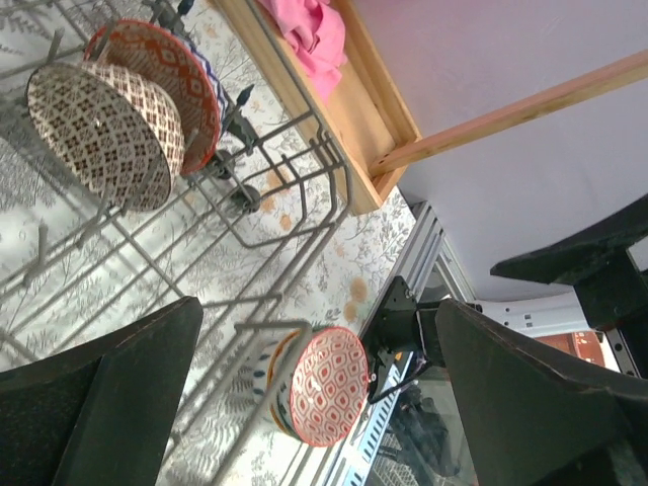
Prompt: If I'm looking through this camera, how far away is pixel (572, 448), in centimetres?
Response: 6.8 cm

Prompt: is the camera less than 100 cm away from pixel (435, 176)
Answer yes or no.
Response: yes

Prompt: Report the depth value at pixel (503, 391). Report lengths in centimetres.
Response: 9.5 cm

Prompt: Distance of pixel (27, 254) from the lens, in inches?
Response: 11.8 in

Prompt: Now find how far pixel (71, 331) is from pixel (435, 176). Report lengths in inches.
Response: 25.8 in

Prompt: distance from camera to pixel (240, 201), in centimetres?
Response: 44.6 cm

